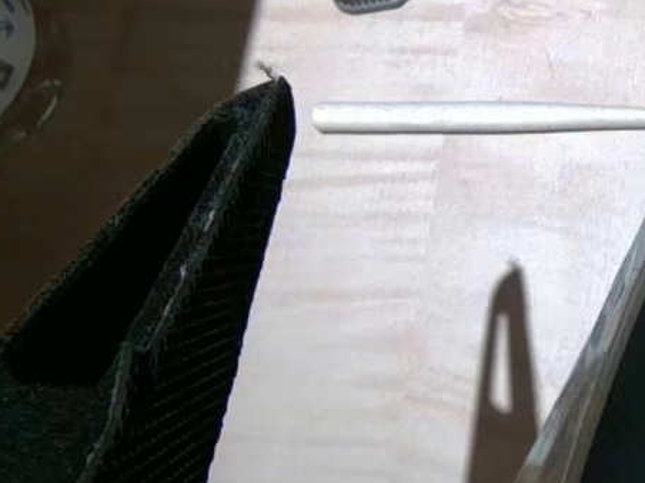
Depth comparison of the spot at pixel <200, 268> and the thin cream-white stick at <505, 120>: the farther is the thin cream-white stick at <505, 120>.
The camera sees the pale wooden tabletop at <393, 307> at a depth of 12.3 in.
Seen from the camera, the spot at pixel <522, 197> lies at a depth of 11.9 in.
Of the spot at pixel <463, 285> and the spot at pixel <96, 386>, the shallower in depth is the spot at pixel <96, 386>.
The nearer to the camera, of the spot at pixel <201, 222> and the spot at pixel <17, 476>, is the spot at pixel <17, 476>.
